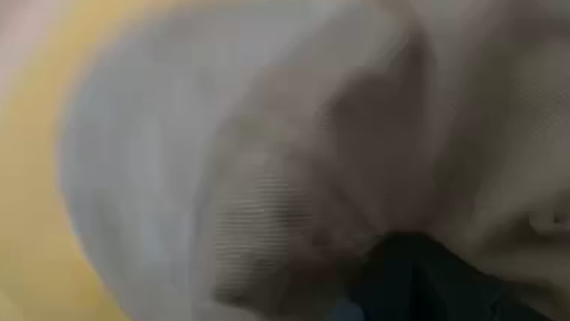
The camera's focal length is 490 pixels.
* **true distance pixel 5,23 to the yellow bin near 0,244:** 125 millimetres
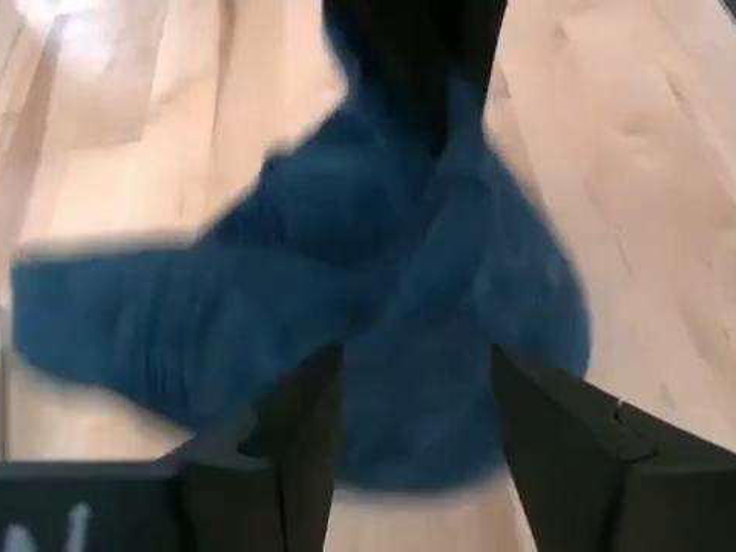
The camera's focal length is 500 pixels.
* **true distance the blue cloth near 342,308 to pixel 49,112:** 282 millimetres
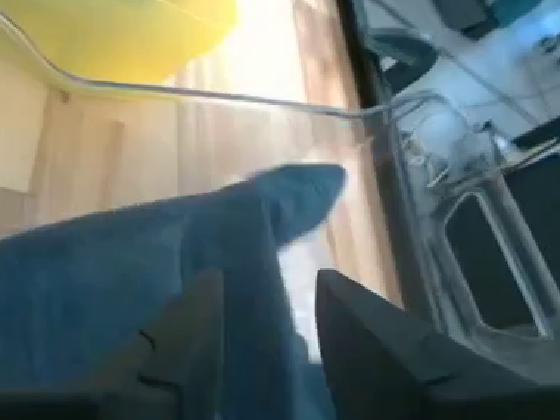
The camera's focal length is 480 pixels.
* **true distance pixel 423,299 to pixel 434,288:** 14 millimetres
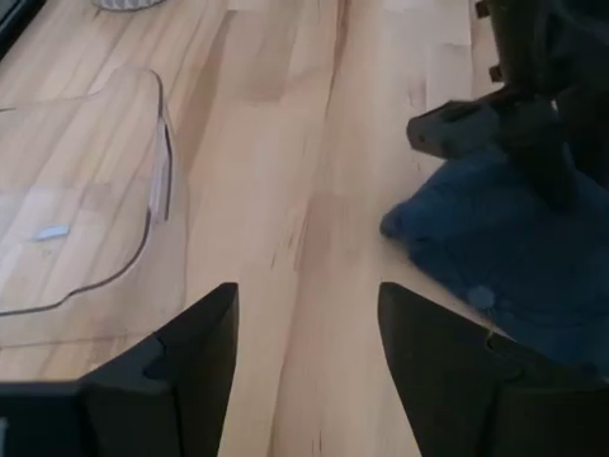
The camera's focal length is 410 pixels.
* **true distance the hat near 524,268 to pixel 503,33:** 149 millimetres
